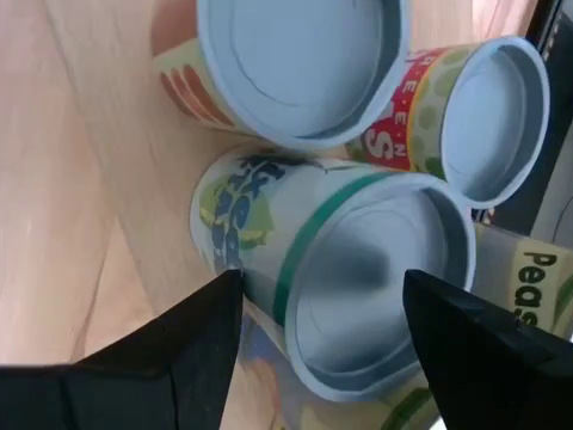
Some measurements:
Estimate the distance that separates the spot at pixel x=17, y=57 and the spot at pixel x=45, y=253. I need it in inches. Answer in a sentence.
I'd say 5.0 inches.
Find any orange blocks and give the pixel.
I can't tell, because I don't see any orange blocks.
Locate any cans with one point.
x=319, y=281
